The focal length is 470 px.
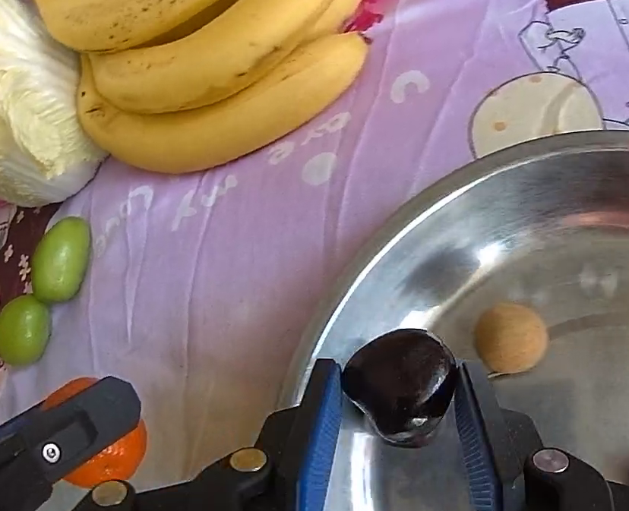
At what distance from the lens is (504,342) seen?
14.5 centimetres

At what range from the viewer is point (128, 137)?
0.25m

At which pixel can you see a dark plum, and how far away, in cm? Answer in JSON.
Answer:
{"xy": [400, 383], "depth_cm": 11.3}

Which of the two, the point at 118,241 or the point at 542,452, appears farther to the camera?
the point at 118,241

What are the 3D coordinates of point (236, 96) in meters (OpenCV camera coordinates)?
(-0.042, -0.082, 0.231)

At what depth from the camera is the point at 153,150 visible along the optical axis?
0.812 feet

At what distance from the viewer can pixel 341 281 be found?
0.542 feet

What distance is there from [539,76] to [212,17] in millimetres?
171

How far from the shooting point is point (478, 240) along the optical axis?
16.8cm

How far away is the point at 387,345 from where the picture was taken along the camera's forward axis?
0.12 meters

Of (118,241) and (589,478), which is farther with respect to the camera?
(118,241)

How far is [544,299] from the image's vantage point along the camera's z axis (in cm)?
16.2

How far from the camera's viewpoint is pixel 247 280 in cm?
21.8

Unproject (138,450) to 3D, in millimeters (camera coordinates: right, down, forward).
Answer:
(-66, 70, 151)

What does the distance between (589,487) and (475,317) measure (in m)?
0.11

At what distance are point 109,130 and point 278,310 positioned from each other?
0.15 m

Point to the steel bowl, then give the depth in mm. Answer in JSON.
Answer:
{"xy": [613, 171], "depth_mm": 143}

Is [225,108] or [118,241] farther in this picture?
[118,241]

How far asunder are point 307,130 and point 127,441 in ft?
0.56
